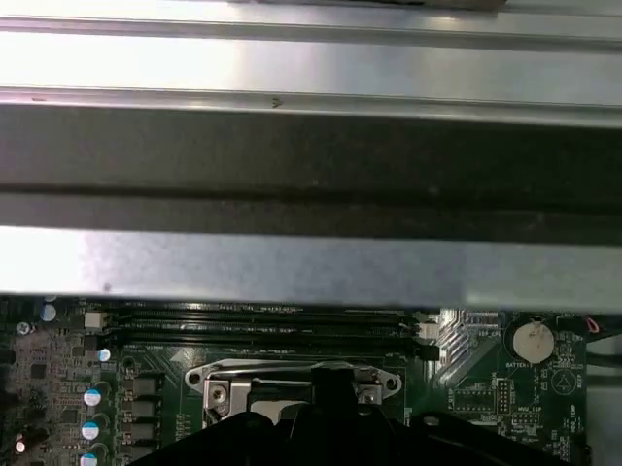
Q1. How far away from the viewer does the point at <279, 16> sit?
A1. 8.5 inches

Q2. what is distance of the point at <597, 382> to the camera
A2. 7.9 inches

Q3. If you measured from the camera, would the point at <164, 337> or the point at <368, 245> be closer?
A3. the point at <368, 245>

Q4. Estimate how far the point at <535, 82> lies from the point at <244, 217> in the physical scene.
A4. 7.3 inches

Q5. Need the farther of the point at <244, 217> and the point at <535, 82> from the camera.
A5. the point at <535, 82>

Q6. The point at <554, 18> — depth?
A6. 8.6 inches

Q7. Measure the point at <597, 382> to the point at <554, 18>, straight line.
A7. 8.0 inches

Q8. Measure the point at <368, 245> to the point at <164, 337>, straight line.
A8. 4.2 inches

